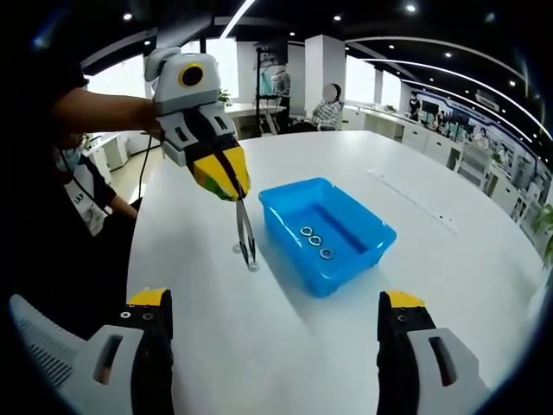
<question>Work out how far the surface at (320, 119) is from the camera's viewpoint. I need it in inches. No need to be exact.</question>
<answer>80in</answer>
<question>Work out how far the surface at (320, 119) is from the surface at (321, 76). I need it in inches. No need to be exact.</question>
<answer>84in</answer>
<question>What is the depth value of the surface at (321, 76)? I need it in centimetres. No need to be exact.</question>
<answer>311cm</answer>
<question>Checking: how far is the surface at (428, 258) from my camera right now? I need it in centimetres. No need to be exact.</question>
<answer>22cm</answer>
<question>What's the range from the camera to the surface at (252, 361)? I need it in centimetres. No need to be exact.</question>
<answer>13cm</answer>
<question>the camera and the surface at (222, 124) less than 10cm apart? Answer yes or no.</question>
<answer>No</answer>
